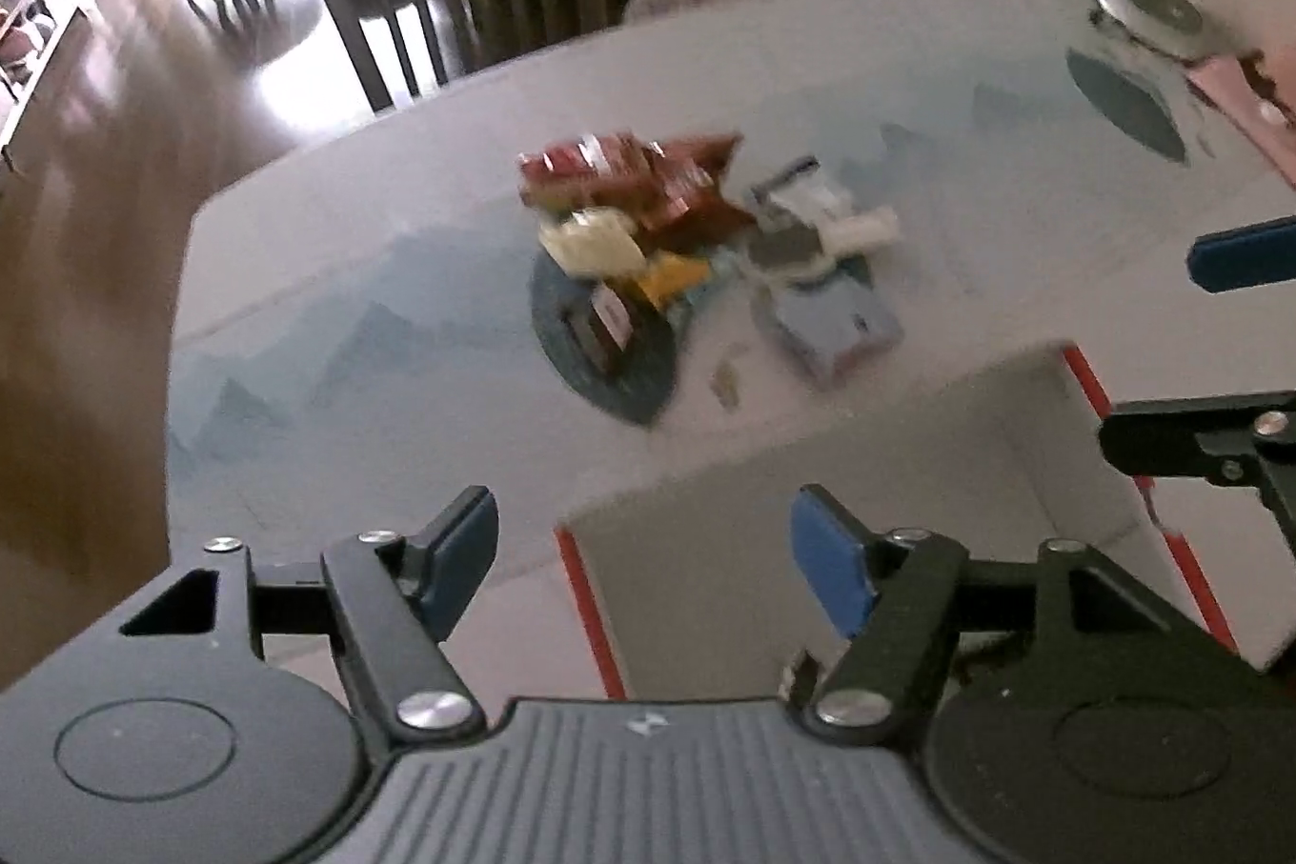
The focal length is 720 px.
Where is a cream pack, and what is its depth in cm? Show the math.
Location: (593, 244)
Opposite edges: (545, 249), (634, 240)
Size in pixels = √((634 - 545)² + (249 - 240)²) = 89 px
Physical size ≈ 6.0 cm
Depth = focal length × physical size / size in pixels = 720 × 6.0 / 89 = 48.5 cm
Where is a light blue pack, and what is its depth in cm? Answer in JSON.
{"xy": [831, 330], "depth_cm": 46.0}
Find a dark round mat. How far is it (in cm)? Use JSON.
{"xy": [635, 391], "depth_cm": 46.5}
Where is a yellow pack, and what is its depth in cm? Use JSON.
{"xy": [674, 277], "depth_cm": 48.2}
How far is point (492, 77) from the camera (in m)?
0.674
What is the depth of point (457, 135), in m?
0.627
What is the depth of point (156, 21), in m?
2.703
